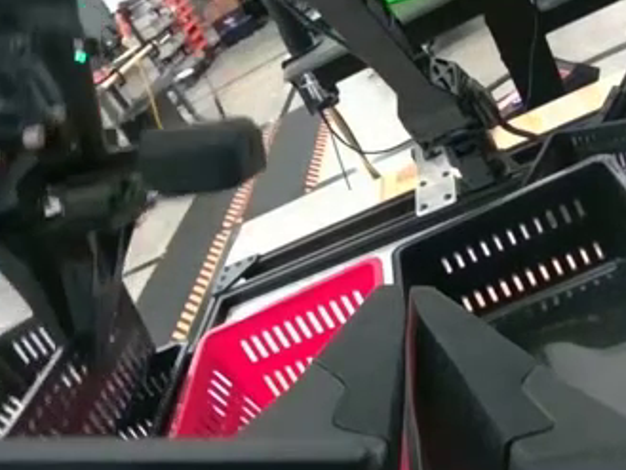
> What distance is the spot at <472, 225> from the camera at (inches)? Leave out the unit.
11.5
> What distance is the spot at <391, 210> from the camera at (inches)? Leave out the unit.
29.7
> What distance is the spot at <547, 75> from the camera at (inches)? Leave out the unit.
39.5
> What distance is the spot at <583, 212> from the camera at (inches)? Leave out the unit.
11.2
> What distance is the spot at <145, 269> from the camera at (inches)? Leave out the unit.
129.0
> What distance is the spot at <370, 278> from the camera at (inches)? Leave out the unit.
12.5
